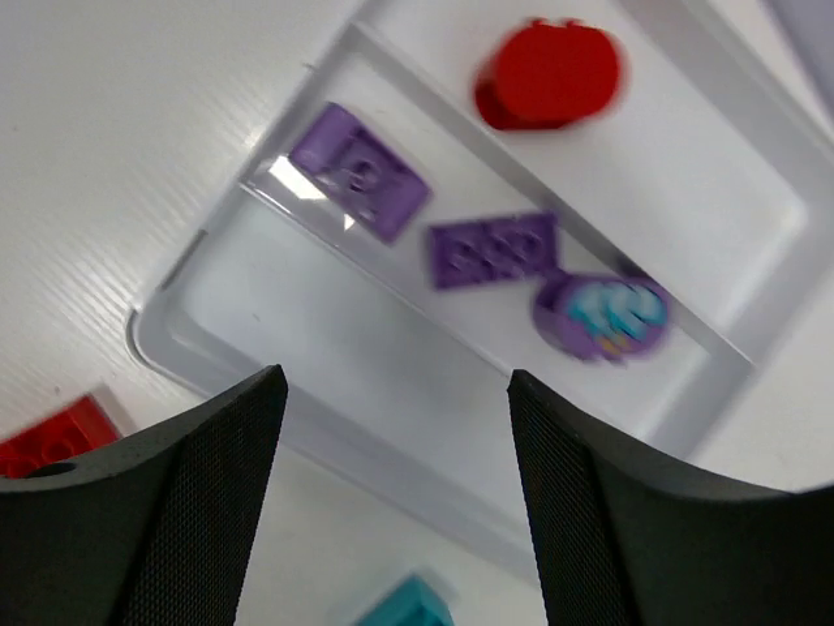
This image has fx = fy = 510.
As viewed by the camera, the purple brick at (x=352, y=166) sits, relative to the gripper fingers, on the left.
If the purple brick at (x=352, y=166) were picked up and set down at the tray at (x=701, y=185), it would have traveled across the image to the right.
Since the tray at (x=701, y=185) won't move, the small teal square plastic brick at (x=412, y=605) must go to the right in the image to meet it.
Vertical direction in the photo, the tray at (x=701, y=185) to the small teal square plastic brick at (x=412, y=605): down.
